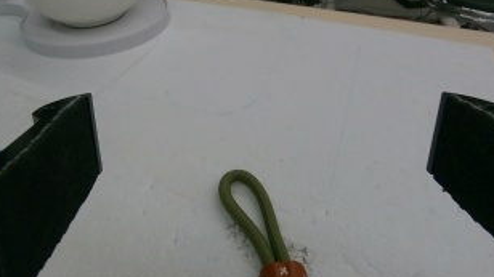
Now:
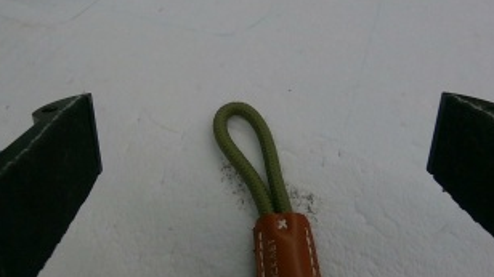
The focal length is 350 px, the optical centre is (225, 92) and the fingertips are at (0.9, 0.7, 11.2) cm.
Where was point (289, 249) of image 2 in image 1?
out of view
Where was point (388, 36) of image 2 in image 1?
[359, 114]
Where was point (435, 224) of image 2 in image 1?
[410, 271]
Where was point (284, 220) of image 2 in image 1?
[285, 267]
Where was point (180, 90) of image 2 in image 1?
[187, 160]
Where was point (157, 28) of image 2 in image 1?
[165, 107]
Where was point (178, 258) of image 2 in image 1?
out of view
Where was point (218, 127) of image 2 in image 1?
[223, 190]
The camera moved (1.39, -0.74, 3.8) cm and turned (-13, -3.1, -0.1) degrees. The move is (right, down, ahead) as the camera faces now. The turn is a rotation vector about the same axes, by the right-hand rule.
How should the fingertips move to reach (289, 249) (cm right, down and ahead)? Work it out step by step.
Same point in image 1: out of view, so can't triangulate
Estimated depth ≈ 13.5 cm
Right of the camera = (x − centre x) × depth ÷ focal length = (289 − 225) × 13.5 ÷ 350 = 2.5 cm
Down from the camera = (y − centre y) × depth ÷ focal length = (249 − 92) × 13.5 ÷ 350 = 6.1 cm
Offset = (right, down, depth) − fingertips = (2.5, 6.1, 13.5) − (0.9, 0.7, 11.2) = (1.6, 5.4, 2.3) cm
Would the fingertips close on that exact spot? no
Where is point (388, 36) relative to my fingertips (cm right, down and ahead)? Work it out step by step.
Same point in image 1: (359, 114)
Lens distortion: small
Corrected for the turn = (359, 114) rotated by (13, 3.1, 0.1) degrees = (383, 34)
Disparity in x = 383 − 388 = -5 px, too small to triangulate
Estimated depth ≈ 22.8 cm
Right of the camera = (x − centre x) × depth ÷ focal length = (388 − 225) × 22.8 ÷ 350 = 10.6 cm
Down from the camera = (y − centre y) × depth ÷ focal length = (36 − 92) × 22.8 ÷ 350 = -3.6 cm
Offset = (right, down, depth) − fingertips = (10.6, -3.6, 22.8) − (0.9, 0.7, 11.2) = (9.7, -4.3, 11.6) cm
Would the fingertips close on that exact spot? no
